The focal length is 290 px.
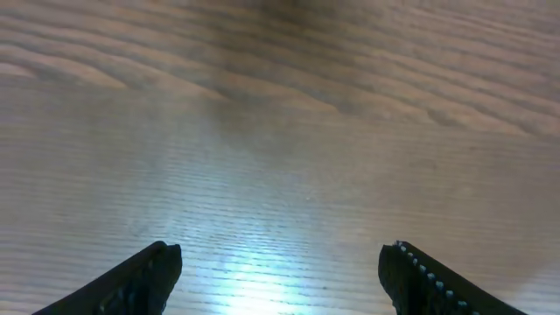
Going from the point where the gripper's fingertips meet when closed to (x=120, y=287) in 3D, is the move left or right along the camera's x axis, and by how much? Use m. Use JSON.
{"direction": "left", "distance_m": 0.037}

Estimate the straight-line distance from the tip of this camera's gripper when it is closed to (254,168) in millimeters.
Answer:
135

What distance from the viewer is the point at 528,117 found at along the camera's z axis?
25.4 centimetres

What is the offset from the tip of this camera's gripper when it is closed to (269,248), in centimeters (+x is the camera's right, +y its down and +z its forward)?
(-1.0, 4.2, 14.0)

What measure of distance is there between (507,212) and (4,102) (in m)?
0.420

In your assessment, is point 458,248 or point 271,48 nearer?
point 271,48

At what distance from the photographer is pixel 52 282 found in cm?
21.6

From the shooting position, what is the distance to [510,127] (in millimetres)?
252

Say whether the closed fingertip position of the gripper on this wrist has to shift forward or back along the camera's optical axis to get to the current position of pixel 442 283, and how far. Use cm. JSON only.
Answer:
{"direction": "back", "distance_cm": 2.8}

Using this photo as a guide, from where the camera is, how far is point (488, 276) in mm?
266

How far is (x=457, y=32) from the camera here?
0.237 meters

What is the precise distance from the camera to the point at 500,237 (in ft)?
0.863

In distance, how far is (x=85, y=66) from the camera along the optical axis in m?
0.203

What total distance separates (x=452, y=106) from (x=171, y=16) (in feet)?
0.784

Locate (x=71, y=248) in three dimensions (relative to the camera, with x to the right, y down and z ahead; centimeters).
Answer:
(-16.1, 6.9, 21.5)

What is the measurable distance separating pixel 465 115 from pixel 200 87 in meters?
0.223

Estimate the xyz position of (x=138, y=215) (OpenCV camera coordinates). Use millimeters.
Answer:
(-111, 45, 219)

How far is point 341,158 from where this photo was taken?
235 mm

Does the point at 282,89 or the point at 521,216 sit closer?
the point at 282,89

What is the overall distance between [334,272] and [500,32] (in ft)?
0.823

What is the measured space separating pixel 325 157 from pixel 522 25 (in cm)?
20.8

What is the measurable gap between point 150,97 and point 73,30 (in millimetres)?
69

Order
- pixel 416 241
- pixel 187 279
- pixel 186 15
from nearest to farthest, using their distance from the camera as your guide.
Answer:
pixel 186 15
pixel 187 279
pixel 416 241

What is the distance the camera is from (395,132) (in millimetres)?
239

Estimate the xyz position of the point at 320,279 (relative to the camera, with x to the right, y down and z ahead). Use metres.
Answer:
(0.033, 0.105, 0.244)

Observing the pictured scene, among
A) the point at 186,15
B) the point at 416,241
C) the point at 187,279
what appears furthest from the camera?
the point at 416,241

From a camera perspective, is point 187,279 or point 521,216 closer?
point 187,279
